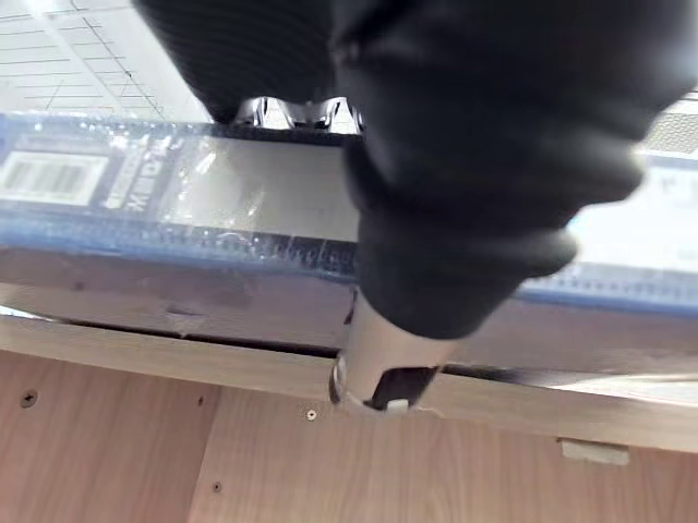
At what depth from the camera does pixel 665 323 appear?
0.08 metres

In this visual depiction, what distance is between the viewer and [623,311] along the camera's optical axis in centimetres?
7.4

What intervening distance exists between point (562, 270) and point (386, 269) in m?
0.04

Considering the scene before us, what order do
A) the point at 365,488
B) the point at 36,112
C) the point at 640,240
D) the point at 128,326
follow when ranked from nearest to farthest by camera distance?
the point at 640,240, the point at 36,112, the point at 128,326, the point at 365,488

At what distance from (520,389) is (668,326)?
0.252ft

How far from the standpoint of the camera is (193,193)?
0.09m

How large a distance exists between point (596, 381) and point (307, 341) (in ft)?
0.40

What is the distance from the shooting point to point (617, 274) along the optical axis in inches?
2.96

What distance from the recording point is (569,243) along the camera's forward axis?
6.3 centimetres

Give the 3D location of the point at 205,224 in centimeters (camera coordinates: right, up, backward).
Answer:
(-4.2, 1.3, -9.1)

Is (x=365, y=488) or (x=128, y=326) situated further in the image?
(x=365, y=488)

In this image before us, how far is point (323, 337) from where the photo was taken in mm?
124

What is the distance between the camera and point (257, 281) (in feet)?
0.30

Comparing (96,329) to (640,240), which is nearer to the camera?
(640,240)

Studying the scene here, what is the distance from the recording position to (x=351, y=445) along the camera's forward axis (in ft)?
1.15

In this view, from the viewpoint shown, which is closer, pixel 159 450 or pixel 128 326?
pixel 128 326

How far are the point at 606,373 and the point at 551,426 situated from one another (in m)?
0.03

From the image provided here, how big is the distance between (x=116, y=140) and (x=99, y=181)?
0.044ft

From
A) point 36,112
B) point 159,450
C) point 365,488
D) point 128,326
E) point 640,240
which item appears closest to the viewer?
point 640,240

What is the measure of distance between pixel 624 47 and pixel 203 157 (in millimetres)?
96

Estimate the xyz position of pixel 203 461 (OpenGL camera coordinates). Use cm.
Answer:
(-16.9, -20.7, -36.0)

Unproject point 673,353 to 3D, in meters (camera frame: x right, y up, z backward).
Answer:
(0.089, -0.024, -0.094)

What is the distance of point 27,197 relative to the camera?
98 millimetres
